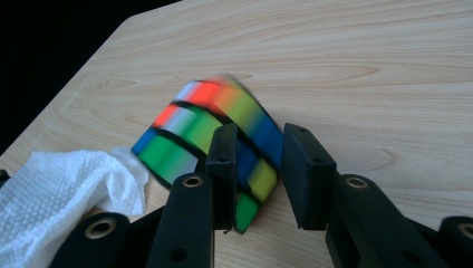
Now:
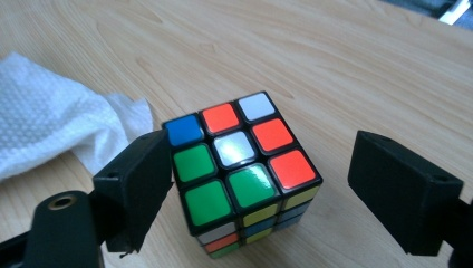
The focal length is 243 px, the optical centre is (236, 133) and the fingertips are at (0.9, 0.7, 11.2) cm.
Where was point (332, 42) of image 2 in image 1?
[268, 18]
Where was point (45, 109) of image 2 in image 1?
[63, 179]
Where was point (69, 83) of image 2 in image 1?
[75, 153]
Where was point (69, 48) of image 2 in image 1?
[79, 138]
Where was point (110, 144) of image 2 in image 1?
[119, 183]
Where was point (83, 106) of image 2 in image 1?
[89, 165]
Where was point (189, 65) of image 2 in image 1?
[164, 100]
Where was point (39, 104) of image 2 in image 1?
[58, 177]
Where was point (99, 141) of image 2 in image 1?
[109, 183]
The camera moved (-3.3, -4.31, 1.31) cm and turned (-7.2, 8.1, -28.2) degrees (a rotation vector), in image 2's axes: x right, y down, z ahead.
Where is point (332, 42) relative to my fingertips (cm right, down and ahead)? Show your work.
Match in image 1: (268, 18)
Lens distortion: small
Corrected for the turn = (268, 18) rotated by (7.2, -8.1, 28.2) degrees = (296, 5)
Parallax in y = 5 - 42 = -37 px
Pixels from centre = 5 - 133 = -128 px
Depth = (focal length * move down - pixels from centre * move ahead) / parallax = (243 * (-4.31) - (-128) * 1.31) / (-37) = (-1047.33 - (-167.68)) / (-37) = -879.65 / (-37) = 23.8 cm
Right of the camera ≈ 9.6 cm
Down from the camera ≈ -8.9 cm
From the fingertips = (right, down, depth) - fingertips = (9.6, -8.9, 23.8) - (0.9, 0.7, 11.2) = (8.7, -9.6, 12.6) cm
Between the fingers? no
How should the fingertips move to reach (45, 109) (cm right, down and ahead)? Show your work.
Match in image 1: (63, 179)
Lens distortion: small
Corrected for the turn = (63, 179) rotated by (7.2, -8.1, 28.2) degrees = (11, 46)
Parallax in y = 46 - 109 = -63 px
Pixels from centre = 46 - 133 = -87 px
Depth = (focal length * move down - pixels from centre * move ahead) / parallax = (243 * (-4.31) - (-87) * 1.31) / (-63) = (-1047.33 - (-113.97)) / (-63) = -933.36 / (-63) = 14.8 cm
Right of the camera = (x - centre x) * depth / focal length = (45 - 236) * 14.8 / 243 = -11.6 cm
Down from the camera = (y - centre y) * depth / focal length = (109 - 133) * 14.8 / 243 = -1.5 cm
From the fingertips = (right, down, depth) - fingertips = (-11.6, -1.5, 14.8) - (0.9, 0.7, 11.2) = (-12.5, -2.2, 3.6) cm
Between the fingers? no
